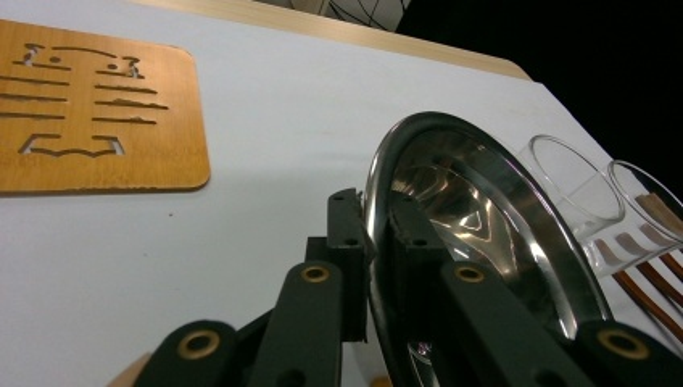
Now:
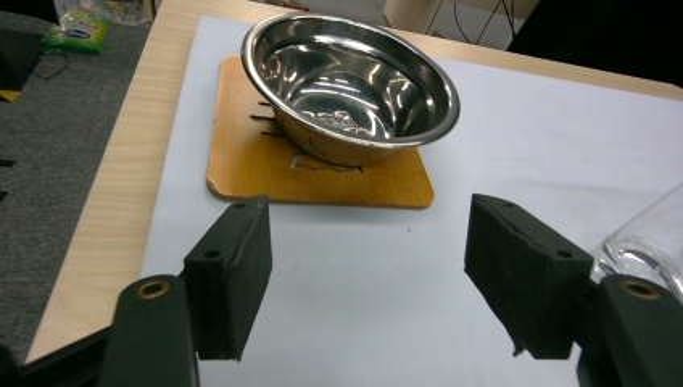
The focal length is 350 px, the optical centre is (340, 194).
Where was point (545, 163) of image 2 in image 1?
[354, 136]
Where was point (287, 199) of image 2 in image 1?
[3, 190]
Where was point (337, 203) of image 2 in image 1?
[79, 191]
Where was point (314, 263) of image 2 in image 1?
[26, 262]
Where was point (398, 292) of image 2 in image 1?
[136, 283]
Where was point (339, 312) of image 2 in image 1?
[46, 314]
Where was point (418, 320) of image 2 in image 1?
[153, 309]
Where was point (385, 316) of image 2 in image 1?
[111, 311]
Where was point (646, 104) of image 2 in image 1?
[473, 78]
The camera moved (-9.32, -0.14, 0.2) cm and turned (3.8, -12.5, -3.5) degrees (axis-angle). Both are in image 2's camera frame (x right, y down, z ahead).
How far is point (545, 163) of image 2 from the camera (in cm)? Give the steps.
Match in image 1: (354, 136)
Lens distortion: small
With the camera's turn undone = (354, 136) rotated by (-3.8, 12.5, 3.5) degrees = (435, 161)
Shift in x = 435 - 545 = -110 px
Pixels from centre = 435 - 340 = 95 px
Depth = (focal length * move right - pixels from centre * move ahead) / shift = (350 * (-9.32) - 95 * 0.2) / (-110) = (-3262 - 19) / (-110) = -3281 / (-110) = 29.8 cm
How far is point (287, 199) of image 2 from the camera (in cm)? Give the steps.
Match in image 1: (3, 190)
Lens distortion: small
With the camera's turn undone = (3, 190) rotated by (-3.8, 12.5, 3.5) degrees = (126, 197)
Shift in x = 126 - 287 = -161 px
Pixels from centre = 126 - 340 = -214 px
Depth = (focal length * move right - pixels from centre * move ahead) / shift = (350 * (-9.32) - (-214) * 0.2) / (-161) = (-3262 - (-42.8)) / (-161) = -3219.2 / (-161) = 20.0 cm
